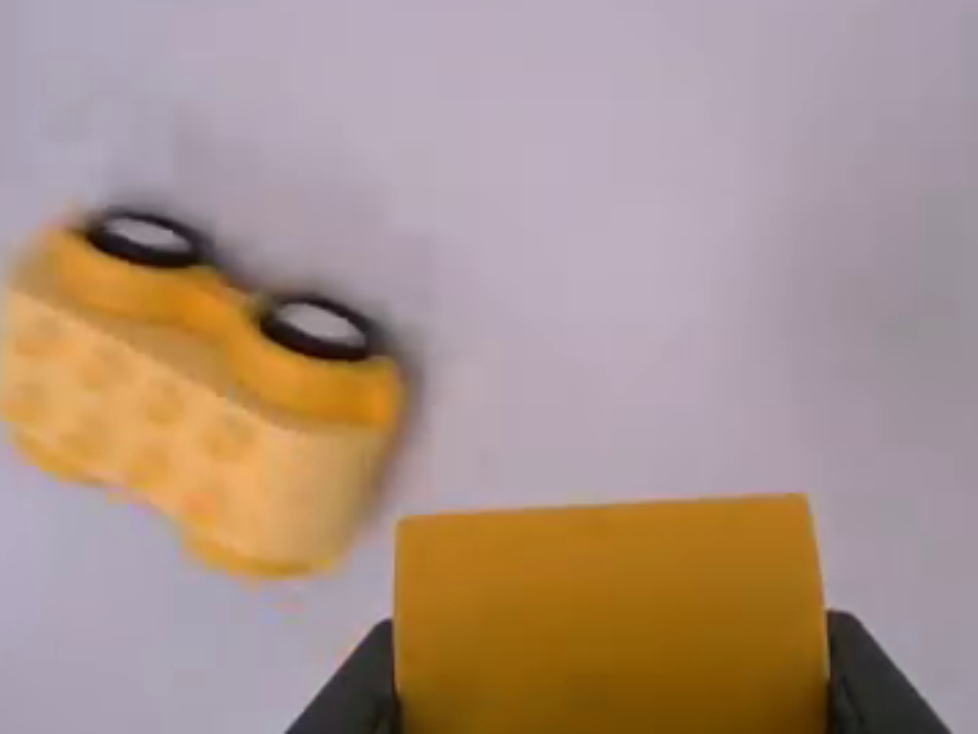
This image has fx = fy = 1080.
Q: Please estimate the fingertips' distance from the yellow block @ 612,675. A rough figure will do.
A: about 0.02 metres
